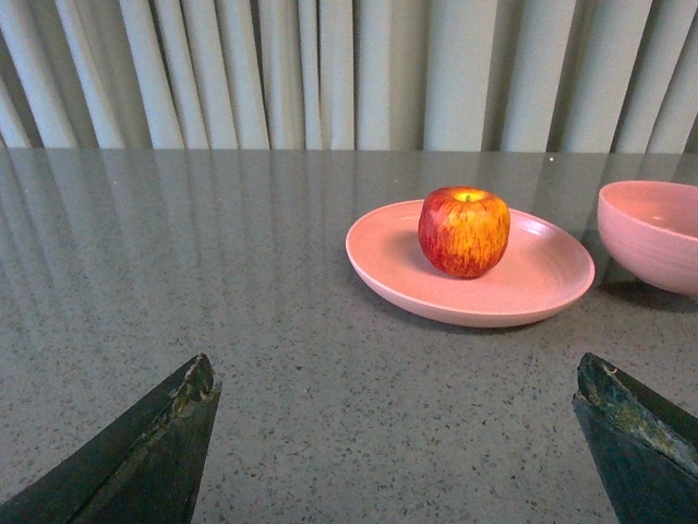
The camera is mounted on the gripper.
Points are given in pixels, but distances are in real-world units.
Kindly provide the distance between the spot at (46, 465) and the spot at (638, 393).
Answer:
24.7 centimeters
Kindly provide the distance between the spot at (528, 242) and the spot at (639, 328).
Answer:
11.6 centimeters
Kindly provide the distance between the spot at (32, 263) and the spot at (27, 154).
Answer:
44.2 centimeters
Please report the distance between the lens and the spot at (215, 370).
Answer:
26.5 centimeters
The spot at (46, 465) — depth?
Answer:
20.7 centimeters
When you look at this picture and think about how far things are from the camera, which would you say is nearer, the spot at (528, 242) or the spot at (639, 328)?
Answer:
The spot at (639, 328)
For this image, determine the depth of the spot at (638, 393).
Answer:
8.2 centimeters
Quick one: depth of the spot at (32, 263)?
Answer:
38.4 centimeters
